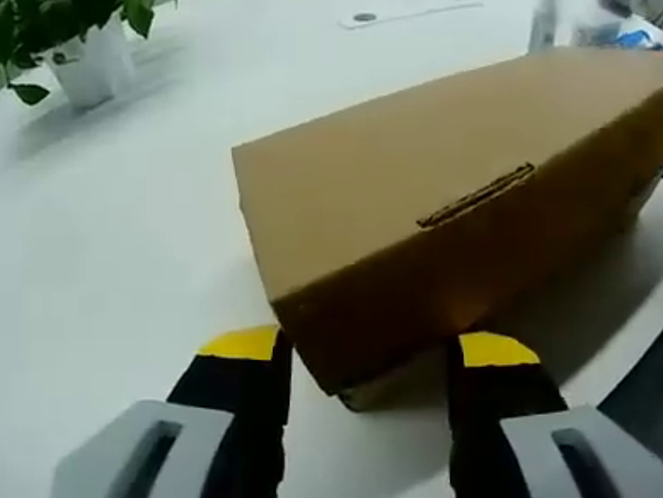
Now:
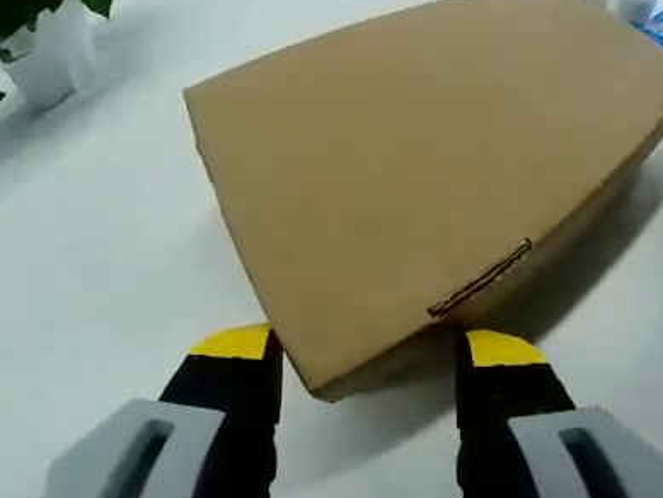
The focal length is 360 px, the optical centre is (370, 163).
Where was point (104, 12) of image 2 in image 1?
[143, 33]
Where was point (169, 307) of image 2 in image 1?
[184, 245]
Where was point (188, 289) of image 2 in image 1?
[200, 233]
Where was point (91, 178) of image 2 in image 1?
[129, 160]
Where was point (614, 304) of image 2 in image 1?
hidden
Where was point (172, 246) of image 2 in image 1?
[192, 205]
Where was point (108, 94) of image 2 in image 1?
[144, 100]
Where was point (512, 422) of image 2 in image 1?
on the gripper
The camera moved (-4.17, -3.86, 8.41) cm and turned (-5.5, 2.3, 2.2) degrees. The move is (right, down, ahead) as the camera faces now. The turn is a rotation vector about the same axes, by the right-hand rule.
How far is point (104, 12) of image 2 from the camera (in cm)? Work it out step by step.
Same point in image 1: (143, 33)
Lens distortion: too large to triangulate
Depth by eye ≈ 29.7 cm
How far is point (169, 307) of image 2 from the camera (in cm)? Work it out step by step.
Same point in image 1: (184, 245)
Lens distortion: too large to triangulate
Depth by eye ≈ 18.1 cm
